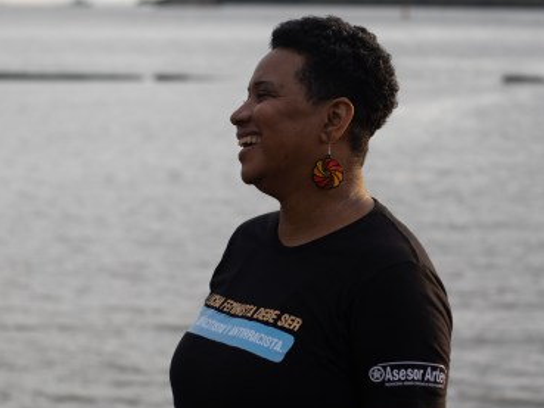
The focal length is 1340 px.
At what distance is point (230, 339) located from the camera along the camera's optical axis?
3.11 meters

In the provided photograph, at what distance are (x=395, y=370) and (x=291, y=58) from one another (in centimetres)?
79

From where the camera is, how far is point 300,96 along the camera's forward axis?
3.14m

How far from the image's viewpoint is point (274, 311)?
9.97ft

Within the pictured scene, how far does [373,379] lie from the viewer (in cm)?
288

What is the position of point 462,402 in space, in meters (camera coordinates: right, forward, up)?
(1.70, 11.94, -1.78)

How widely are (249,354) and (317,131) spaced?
0.54 metres

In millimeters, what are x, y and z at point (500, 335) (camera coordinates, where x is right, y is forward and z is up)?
(2492, 14578, -1431)

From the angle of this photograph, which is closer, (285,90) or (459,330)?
(285,90)

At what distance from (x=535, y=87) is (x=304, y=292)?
226 ft

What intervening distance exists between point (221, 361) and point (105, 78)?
7564 centimetres

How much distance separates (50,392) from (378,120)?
9580mm

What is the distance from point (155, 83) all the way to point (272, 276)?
238ft

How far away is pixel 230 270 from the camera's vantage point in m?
3.35

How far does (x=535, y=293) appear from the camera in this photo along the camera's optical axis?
669 inches

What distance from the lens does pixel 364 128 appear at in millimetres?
3189

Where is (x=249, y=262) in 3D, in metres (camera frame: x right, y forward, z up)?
(-0.05, 3.25, -0.14)

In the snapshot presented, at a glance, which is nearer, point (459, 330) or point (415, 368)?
point (415, 368)

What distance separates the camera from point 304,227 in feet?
10.4

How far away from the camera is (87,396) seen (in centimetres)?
1215
